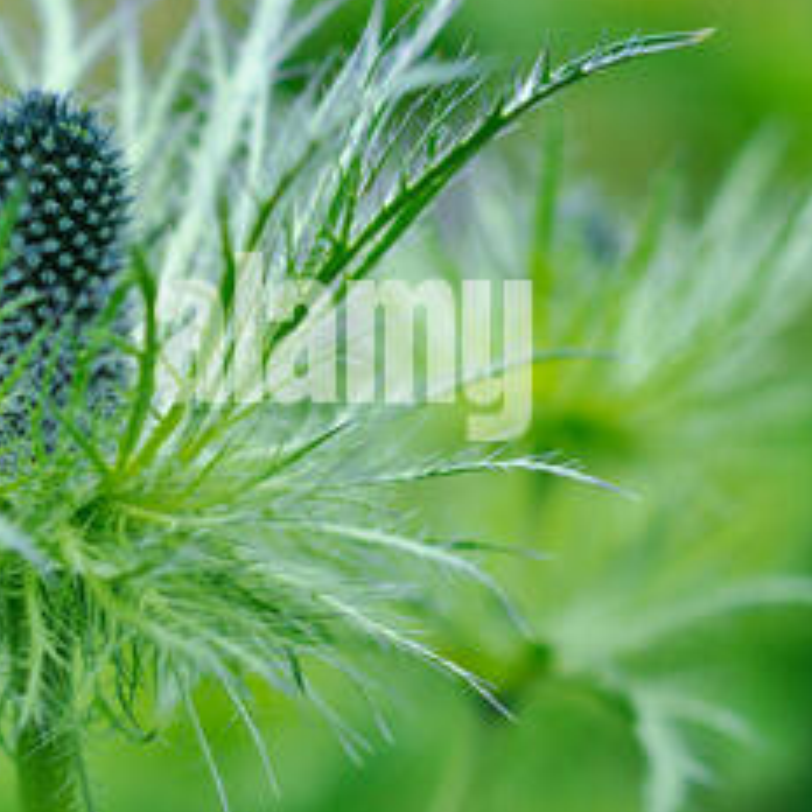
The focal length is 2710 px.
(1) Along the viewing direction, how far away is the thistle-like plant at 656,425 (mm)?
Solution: 393 mm
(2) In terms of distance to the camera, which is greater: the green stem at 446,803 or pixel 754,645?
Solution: pixel 754,645
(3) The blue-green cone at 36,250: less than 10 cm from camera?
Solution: no
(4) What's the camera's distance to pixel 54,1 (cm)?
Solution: 33.7 cm
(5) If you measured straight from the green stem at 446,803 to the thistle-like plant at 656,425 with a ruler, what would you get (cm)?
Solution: 6.9 cm
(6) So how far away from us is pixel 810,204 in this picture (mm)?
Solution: 372 mm
